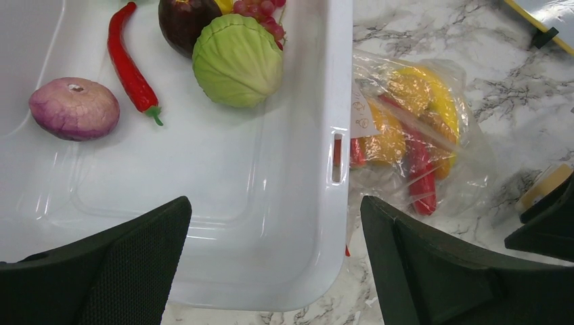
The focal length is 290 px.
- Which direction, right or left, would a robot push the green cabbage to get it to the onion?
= left
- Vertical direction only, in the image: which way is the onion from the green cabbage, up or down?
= down
